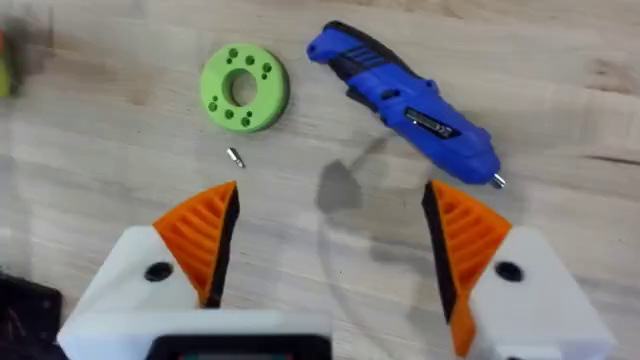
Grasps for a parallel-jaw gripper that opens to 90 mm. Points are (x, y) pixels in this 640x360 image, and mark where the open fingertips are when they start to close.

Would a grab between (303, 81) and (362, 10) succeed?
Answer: No

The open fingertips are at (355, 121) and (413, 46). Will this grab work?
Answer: Yes

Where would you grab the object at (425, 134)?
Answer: [[378, 134], [432, 66]]

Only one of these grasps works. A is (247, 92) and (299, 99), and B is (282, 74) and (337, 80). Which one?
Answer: A

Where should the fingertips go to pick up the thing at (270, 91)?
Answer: [[247, 88], [262, 38]]

